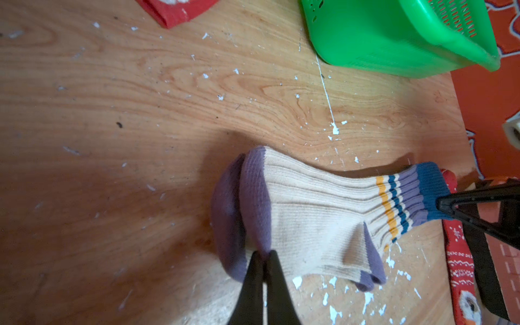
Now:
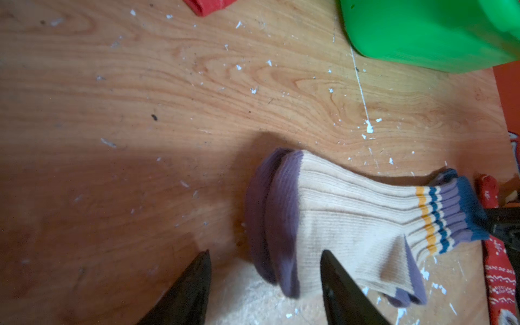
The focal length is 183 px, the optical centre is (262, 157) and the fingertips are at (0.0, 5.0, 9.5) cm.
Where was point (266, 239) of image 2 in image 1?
[233, 233]
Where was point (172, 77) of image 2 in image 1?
[138, 86]
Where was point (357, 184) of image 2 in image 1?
[319, 178]
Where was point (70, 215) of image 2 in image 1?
[30, 222]
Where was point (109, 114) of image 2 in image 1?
[71, 123]
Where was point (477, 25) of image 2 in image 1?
[416, 38]
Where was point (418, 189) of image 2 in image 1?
[378, 179]
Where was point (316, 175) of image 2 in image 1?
[280, 169]
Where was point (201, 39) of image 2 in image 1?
[167, 50]
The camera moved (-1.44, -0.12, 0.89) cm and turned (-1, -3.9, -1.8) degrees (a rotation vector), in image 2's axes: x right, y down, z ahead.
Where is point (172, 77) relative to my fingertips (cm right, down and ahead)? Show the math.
In image 1: (138, 86)
Lens distortion: small
Corrected for the turn = (138, 86) rotated by (1, 3.9, 1.8) degrees = (157, 82)
Parallax in x = 157 - 172 = -15 px
Pixels from centre = 157 - 262 = -105 px
Depth = (focal length × move right - pixels from centre × move ahead) / parallax = (183 × (-1.44) - (-105) × 0.89) / (-15) = (-263.52 - (-93.45)) / (-15) = -170.07 / (-15) = 11.3 cm
Right of the camera ≈ -5.6 cm
Down from the camera ≈ -4.7 cm
Offset = (right, down, depth) - fingertips = (-5.6, -4.7, 11.3) - (0.0, 5.0, 9.5) = (-5.6, -9.7, 1.8) cm
Would the fingertips close on that exact spot? no
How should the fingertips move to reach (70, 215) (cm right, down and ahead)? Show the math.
In image 1: (30, 222)
Lens distortion: small
Corrected for the turn = (30, 222) rotated by (1, 3.9, 1.8) degrees = (59, 207)
Parallax in x = 59 - 70 = -11 px
Pixels from centre = 59 - 262 = -203 px
Depth = (focal length × move right - pixels from centre × move ahead) / parallax = (183 × (-1.44) - (-203) × 0.89) / (-11) = (-263.52 - (-180.67)) / (-11) = -82.85 / (-11) = 7.5 cm
Right of the camera = (x - centre x) × depth / focal length = (70 - 262) × 7.5 / 183 = -7.9 cm
Down from the camera = (y - centre y) × depth / focal length = (215 - 157) × 7.5 / 183 = 2.4 cm
Offset = (right, down, depth) - fingertips = (-7.9, 2.4, 7.5) - (0.0, 5.0, 9.5) = (-7.9, -2.6, -2.0) cm
Would the fingertips close on that exact spot? no
